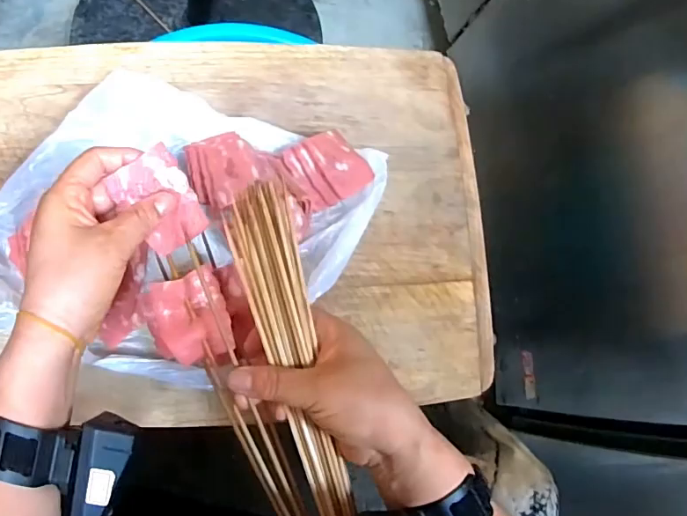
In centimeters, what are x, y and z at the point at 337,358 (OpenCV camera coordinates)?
(-0.3, 6.0, 32.5)

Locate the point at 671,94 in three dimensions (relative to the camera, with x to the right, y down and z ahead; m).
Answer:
(0.413, -0.182, 0.558)

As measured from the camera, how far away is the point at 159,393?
1.356ft

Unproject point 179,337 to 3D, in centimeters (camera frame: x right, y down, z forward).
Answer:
(-10.4, 5.3, 33.7)

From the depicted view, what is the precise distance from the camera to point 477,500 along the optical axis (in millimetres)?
311

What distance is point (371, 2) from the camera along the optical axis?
0.96 metres

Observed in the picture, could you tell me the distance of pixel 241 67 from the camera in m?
0.46

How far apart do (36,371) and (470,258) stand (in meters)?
0.38

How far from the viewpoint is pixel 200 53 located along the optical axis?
45.4cm

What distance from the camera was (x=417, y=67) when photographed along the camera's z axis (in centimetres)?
51.5

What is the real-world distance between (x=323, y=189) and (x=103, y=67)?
8.90 inches

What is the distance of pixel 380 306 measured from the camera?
0.47m

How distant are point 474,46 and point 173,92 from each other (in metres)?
0.49

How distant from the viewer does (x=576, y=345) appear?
0.62 m

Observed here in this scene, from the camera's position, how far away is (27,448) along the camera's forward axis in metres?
0.24
